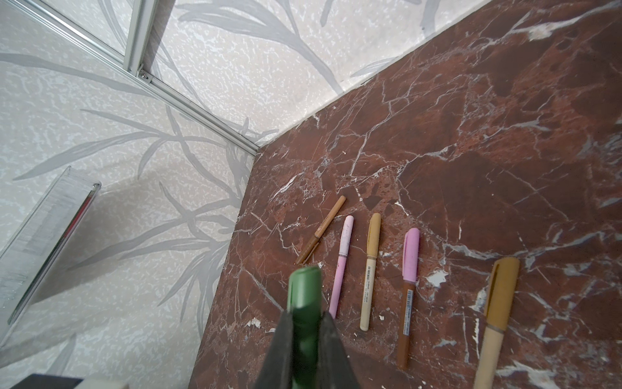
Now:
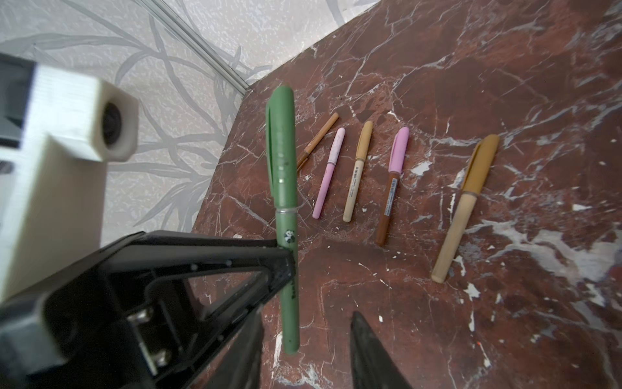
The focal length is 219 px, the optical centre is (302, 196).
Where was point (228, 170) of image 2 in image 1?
[243, 240]
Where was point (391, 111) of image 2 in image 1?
[398, 201]
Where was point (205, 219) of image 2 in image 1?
[225, 293]
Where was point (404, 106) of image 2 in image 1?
[411, 199]
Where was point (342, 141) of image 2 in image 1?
[351, 230]
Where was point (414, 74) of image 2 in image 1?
[417, 162]
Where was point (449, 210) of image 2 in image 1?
[474, 339]
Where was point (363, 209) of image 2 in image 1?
[381, 317]
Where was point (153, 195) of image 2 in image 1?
[175, 271]
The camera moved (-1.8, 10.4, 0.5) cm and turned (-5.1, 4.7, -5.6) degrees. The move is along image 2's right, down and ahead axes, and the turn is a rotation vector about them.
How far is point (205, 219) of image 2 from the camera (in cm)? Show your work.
Match in image 1: (225, 293)
Lens distortion: small, but non-square pixels can throw off triangulation
Depth ≈ 55.1 cm
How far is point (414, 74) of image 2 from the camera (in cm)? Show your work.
Match in image 1: (417, 162)
Lens distortion: small, but non-square pixels can throw off triangulation
Depth ≈ 30.9 cm
